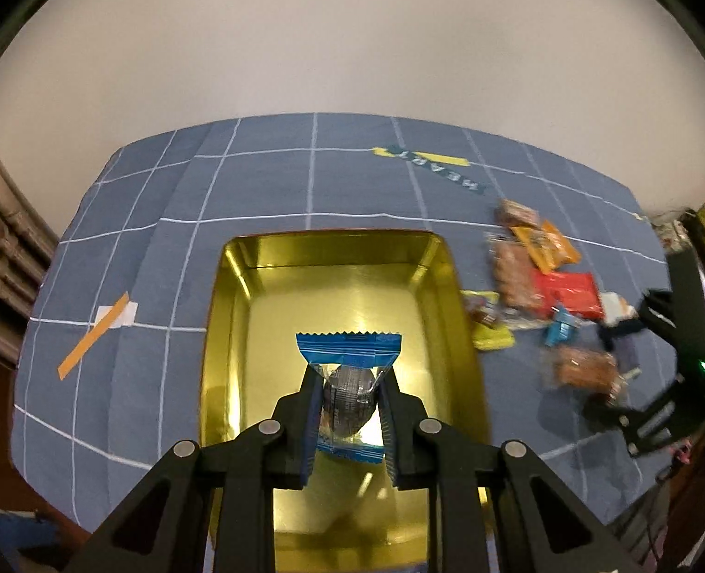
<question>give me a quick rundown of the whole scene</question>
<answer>A black gripper is holding a small clear and blue snack packet over an empty gold tray on a table with a blue grid cloth. More wrapped snacks in several colours are piled on the right, near another black gripper. Strips of coloured tape or paper lie on the cloth to the left and at the back.</answer>
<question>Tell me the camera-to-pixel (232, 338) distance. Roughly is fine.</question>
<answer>9 inches</answer>
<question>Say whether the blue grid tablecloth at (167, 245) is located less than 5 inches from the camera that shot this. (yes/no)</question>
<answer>No</answer>
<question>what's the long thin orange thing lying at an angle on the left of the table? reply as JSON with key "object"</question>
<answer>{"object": "strip of paper or tape"}</answer>
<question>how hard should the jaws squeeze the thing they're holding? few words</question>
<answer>Lightly, so the contents aren't crushed</answer>
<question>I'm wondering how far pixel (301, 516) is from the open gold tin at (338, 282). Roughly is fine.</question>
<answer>8 inches</answer>
